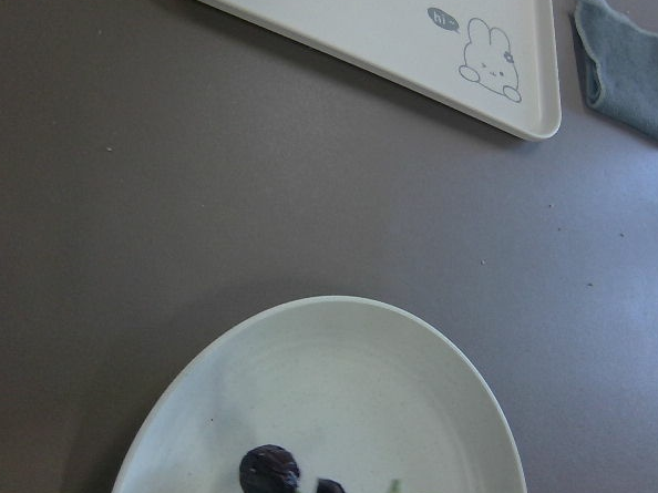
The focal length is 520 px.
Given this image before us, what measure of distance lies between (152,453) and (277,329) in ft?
0.228

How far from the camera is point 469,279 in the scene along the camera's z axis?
0.315 metres

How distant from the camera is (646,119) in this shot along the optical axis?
44.8cm

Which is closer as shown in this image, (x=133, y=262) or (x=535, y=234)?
(x=133, y=262)

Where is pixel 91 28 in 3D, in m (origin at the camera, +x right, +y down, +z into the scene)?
(-0.114, -0.105, 0.250)

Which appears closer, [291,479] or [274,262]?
[291,479]

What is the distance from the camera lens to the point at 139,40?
26.0cm

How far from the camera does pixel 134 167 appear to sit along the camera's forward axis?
241 mm

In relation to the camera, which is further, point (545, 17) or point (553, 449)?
point (545, 17)

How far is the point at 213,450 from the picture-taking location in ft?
0.716

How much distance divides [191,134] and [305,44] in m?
0.098

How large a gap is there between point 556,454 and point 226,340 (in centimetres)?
22.2

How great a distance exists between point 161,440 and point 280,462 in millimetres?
47

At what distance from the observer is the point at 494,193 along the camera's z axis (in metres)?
0.347

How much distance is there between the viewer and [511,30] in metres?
0.409

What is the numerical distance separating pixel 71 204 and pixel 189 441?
0.369ft

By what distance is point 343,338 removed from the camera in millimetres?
251

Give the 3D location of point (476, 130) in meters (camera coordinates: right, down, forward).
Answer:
(0.103, -0.081, 0.357)

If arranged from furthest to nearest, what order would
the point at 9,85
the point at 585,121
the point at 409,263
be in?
the point at 585,121 → the point at 409,263 → the point at 9,85

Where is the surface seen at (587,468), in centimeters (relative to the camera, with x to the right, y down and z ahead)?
(16.1, 13.8, 31.6)

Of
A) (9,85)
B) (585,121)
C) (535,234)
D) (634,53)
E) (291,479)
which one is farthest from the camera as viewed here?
(634,53)

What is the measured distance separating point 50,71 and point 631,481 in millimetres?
410

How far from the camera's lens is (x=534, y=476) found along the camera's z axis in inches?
11.63
